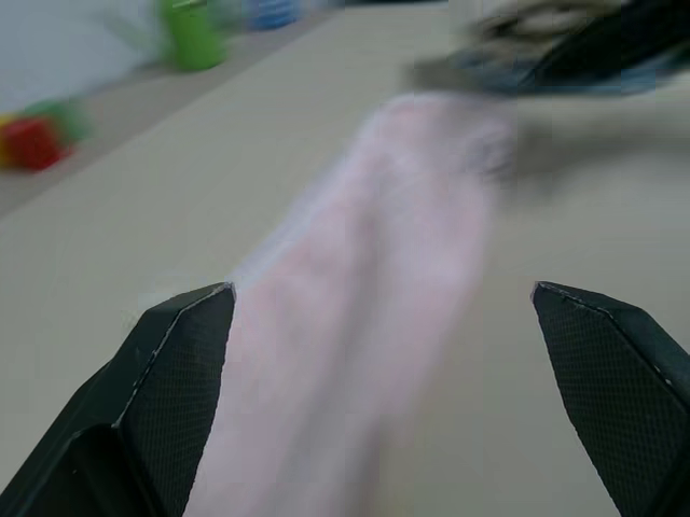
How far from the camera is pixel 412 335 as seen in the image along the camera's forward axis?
0.18m

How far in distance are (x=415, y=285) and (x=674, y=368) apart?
13.9cm

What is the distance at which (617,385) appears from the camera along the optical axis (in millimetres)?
71

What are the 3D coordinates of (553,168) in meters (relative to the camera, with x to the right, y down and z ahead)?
(0.126, -0.055, 0.257)

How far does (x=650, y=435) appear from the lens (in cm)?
6.3

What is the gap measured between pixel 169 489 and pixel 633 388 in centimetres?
7.5

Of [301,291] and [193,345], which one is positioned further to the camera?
[301,291]

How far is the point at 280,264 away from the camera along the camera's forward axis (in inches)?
8.97

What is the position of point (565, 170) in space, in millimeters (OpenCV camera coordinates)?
(131, -53, 253)

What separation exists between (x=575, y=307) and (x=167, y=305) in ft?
0.26

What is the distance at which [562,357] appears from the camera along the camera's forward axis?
89 mm

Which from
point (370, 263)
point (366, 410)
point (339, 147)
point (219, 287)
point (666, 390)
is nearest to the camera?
point (666, 390)

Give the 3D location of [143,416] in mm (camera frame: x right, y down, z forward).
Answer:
(-29, 23, 60)

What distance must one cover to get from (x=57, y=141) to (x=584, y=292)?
0.47 meters

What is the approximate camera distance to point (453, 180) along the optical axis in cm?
26.2

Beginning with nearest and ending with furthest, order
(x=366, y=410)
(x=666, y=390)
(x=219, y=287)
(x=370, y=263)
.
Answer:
(x=666, y=390) < (x=219, y=287) < (x=366, y=410) < (x=370, y=263)

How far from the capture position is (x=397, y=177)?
273mm

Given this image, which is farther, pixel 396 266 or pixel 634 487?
pixel 396 266

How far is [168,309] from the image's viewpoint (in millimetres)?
76

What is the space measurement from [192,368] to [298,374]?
0.340ft

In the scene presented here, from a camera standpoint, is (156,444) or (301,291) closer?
(156,444)

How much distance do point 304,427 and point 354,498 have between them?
0.103 feet

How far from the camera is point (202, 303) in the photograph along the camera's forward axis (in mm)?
83
